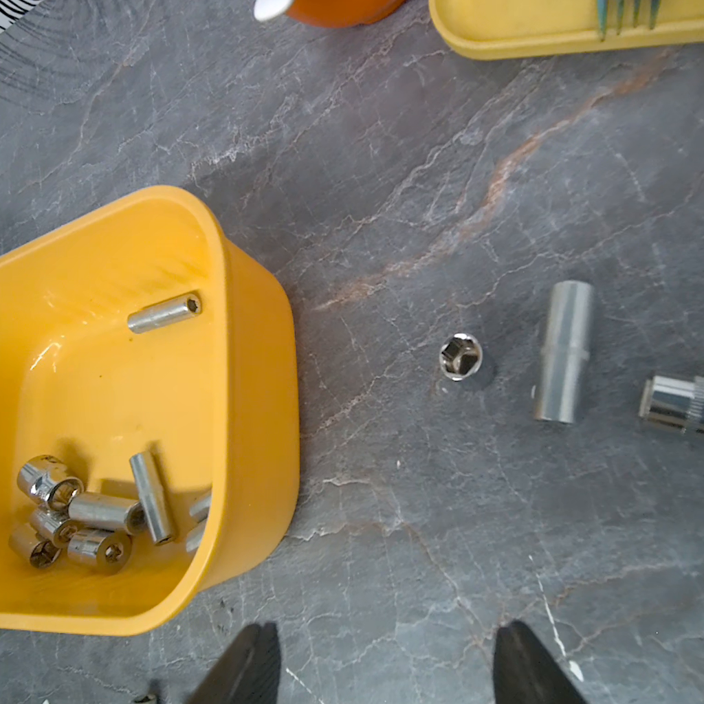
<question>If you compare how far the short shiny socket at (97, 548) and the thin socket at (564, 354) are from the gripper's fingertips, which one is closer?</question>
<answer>The thin socket.</answer>
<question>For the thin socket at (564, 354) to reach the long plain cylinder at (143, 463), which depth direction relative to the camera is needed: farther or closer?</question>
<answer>Farther.</answer>
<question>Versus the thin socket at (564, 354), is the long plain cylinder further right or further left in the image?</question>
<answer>Left.</answer>
